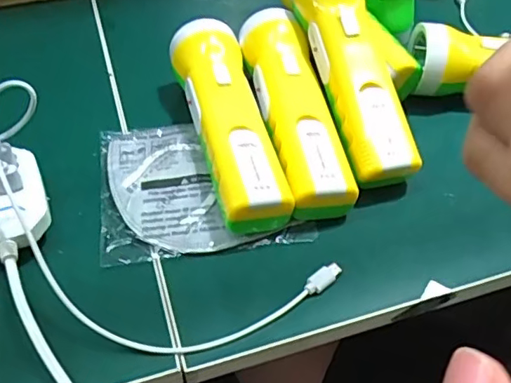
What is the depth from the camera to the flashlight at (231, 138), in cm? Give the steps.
Edge pixels: (195, 20), (266, 231)
Physical span across the view ≈ 15.1 cm
Span in pixels = √((266 − 195)² + (231 − 20)²) = 223 px
Focal length ≈ 540 px
Depth = focal length × physical span / span in pixels = 540 × 15.1 / 223 = 36.6 cm
